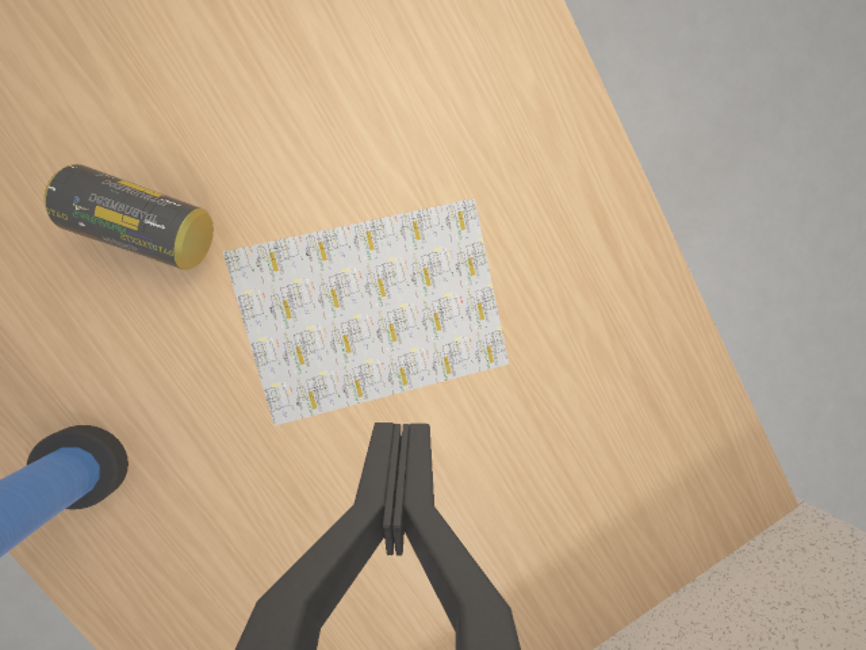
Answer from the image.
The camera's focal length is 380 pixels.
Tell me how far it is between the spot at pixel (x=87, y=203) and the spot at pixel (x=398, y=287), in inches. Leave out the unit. 11.9
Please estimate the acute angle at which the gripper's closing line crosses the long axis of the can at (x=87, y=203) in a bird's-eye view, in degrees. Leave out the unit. 19
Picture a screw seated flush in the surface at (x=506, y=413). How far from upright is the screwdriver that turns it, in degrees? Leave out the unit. 0
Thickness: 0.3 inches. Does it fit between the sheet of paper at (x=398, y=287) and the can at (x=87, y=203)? yes
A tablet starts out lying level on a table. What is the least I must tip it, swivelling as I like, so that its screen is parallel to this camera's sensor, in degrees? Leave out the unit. 10
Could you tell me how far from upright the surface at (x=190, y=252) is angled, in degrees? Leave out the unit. 0
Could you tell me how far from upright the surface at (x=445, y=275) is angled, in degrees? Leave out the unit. 90
